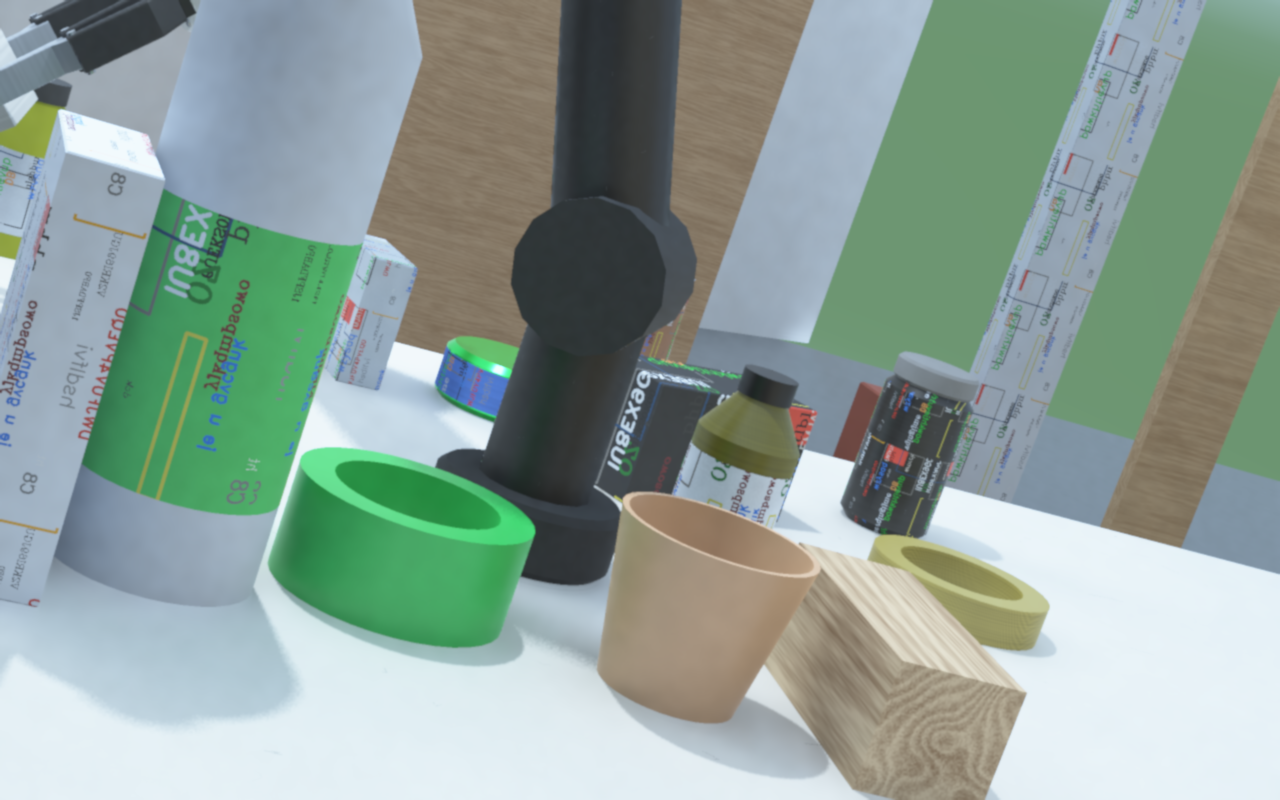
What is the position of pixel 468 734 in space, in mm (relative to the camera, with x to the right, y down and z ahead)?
(-66, 128, 823)

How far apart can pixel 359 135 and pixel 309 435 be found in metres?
0.365

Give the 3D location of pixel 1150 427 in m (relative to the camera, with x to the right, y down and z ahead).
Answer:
(1.042, 0.056, 4.392)

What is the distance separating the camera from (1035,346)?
440.2 centimetres

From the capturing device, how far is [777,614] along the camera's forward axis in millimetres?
915

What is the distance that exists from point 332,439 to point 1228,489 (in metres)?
5.647

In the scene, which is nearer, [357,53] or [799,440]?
[357,53]

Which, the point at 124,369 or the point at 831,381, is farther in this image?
the point at 831,381

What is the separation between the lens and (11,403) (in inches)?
30.51

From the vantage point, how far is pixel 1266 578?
171.8 centimetres

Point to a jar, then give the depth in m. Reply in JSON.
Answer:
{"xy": [910, 446], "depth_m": 1.381}

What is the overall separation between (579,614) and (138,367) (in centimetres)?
27.3

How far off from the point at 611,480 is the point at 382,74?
0.476 metres

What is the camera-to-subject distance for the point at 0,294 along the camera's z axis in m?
1.229

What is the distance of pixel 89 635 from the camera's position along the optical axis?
2.596 ft

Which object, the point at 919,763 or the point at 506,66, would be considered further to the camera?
the point at 506,66

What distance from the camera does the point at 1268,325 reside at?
14.456 ft

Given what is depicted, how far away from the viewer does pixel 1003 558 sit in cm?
145.6
